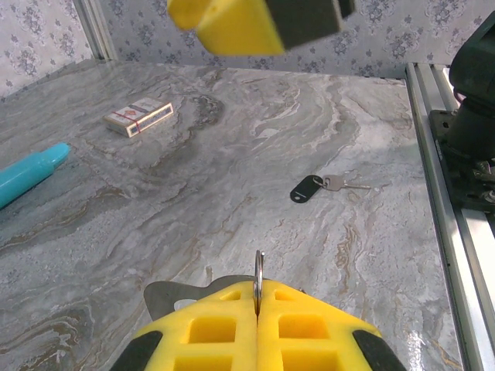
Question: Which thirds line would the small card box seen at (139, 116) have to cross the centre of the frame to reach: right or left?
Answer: right

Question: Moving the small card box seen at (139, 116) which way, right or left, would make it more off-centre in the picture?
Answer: left

